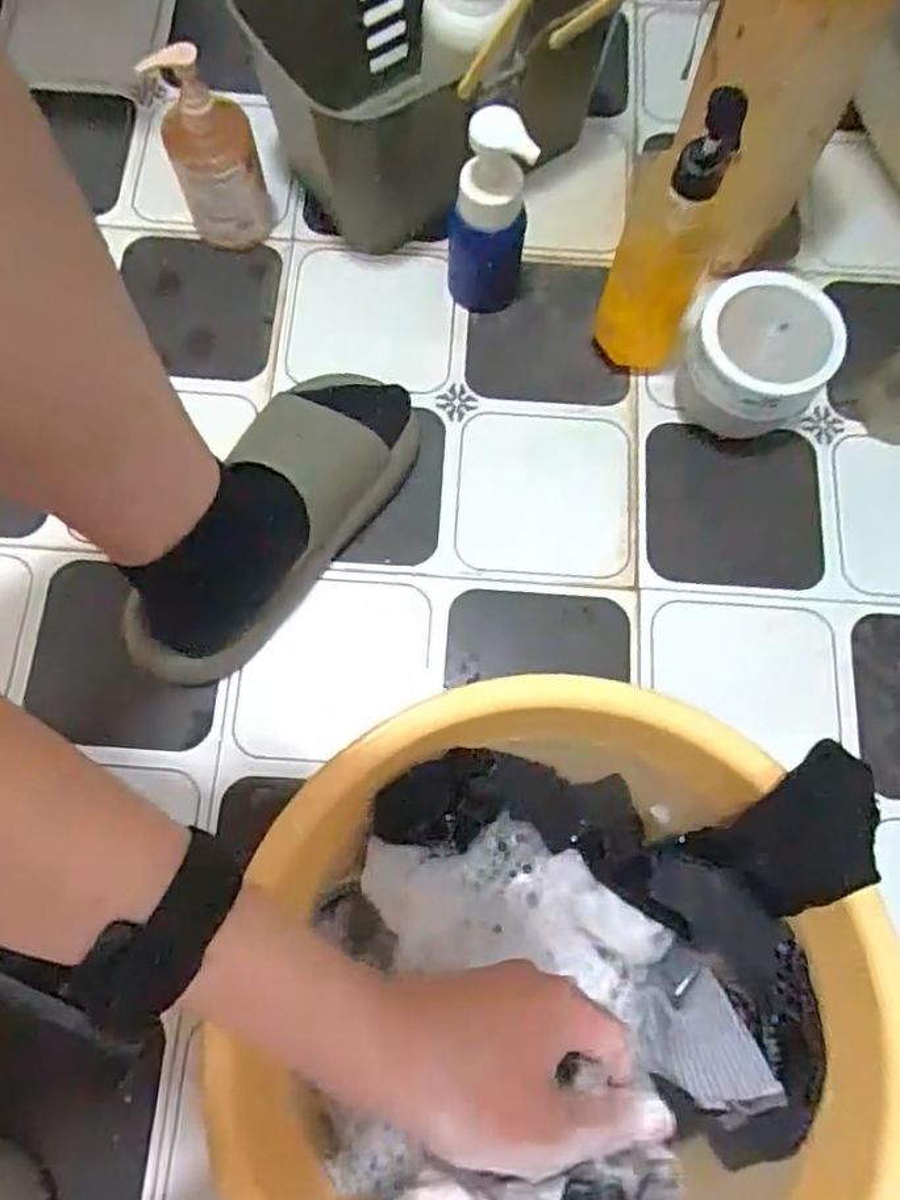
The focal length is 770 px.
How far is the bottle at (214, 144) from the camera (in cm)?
59.7
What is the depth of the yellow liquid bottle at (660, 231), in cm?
54.0
